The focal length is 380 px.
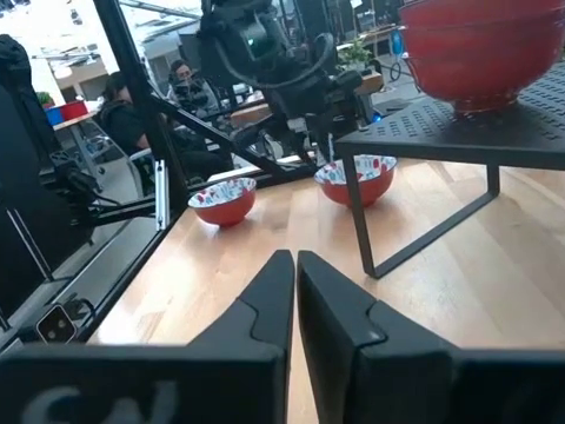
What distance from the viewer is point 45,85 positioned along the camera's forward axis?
3265 millimetres

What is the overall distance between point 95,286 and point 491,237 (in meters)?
0.537

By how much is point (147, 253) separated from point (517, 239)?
537mm

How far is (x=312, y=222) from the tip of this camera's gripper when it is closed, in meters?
0.482

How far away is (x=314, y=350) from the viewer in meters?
0.089

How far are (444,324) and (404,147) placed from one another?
15.9 cm

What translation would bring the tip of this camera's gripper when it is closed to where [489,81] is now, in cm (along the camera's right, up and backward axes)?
(16.0, 12.2, -20.4)

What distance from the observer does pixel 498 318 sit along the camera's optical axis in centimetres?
33.6

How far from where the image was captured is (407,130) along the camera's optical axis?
340 mm

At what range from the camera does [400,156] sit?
1.044ft

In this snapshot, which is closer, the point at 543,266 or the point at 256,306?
the point at 256,306

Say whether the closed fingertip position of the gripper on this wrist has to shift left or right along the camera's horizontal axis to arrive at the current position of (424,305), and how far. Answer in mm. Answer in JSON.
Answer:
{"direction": "right", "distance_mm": 130}

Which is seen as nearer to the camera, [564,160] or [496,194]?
[564,160]

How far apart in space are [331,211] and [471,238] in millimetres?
209

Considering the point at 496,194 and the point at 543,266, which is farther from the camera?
the point at 496,194

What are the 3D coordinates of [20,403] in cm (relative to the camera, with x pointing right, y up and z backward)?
(-2.5, -1.8, -3.4)

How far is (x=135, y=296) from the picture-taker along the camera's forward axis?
53.1 cm

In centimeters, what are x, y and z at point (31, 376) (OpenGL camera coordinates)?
(-2.3, -1.5, -3.3)

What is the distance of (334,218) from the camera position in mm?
579

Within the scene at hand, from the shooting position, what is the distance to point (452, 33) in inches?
12.04

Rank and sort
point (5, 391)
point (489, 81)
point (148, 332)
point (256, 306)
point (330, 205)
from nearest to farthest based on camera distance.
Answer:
point (5, 391), point (256, 306), point (489, 81), point (148, 332), point (330, 205)

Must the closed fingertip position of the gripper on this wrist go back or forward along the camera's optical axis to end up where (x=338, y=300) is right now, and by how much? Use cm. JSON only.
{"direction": "back", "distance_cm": 3.2}

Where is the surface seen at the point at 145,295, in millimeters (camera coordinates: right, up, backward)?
(-193, -117, -527)

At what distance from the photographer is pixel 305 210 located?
632 millimetres

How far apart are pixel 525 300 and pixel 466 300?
46 millimetres

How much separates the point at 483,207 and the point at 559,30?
247 millimetres

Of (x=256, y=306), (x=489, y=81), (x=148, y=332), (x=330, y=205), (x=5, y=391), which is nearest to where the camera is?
(x=5, y=391)
